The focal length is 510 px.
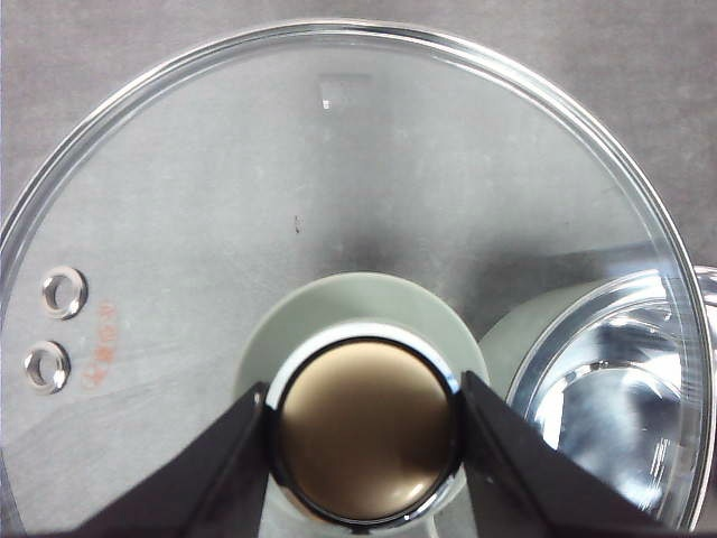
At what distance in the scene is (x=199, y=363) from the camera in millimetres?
406

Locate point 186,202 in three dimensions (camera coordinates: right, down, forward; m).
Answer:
(-0.158, -0.056, 0.432)

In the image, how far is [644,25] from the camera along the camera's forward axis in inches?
18.98

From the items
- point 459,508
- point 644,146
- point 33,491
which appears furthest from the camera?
point 644,146

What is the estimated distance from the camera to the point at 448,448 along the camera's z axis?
0.099 meters

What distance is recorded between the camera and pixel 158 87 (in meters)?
0.154

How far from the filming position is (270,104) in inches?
17.77

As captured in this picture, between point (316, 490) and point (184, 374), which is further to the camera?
point (184, 374)

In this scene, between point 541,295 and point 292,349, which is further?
point 541,295

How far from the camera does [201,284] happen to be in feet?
1.374

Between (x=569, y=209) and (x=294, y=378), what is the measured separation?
15.41 inches

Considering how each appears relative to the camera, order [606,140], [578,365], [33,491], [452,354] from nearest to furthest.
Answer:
[452,354] < [606,140] < [578,365] < [33,491]

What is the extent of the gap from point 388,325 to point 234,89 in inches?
15.98

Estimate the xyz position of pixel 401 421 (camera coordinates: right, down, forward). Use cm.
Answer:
(0.6, 3.0, 10.0)

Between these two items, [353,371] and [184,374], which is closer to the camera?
[353,371]

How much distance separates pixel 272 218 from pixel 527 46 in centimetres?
28.2

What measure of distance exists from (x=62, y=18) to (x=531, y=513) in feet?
1.845

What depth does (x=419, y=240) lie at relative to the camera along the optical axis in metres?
0.434

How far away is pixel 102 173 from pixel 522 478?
454 mm

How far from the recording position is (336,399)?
0.101 metres

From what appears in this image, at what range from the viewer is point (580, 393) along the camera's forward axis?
1.101ft

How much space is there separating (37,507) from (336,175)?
34.5 centimetres

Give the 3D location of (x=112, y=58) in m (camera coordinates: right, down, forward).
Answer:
(-0.232, -0.187, 0.456)
